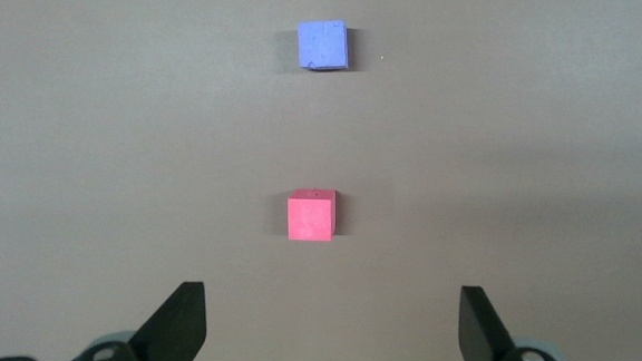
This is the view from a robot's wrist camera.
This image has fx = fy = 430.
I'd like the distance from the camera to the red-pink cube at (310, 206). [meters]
Roughly 0.593 meters.
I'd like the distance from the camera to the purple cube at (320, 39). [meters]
Roughly 0.565 meters.
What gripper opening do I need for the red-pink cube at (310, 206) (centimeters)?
Just about 6.5 centimeters.
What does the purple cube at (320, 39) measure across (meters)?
It measures about 0.063 meters.
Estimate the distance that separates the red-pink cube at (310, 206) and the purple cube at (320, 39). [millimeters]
Just about 225 millimeters.
